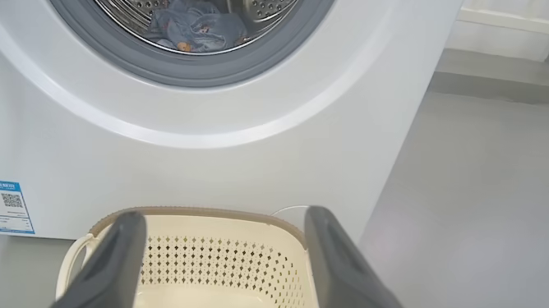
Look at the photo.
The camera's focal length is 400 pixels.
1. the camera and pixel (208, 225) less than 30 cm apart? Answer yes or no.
no
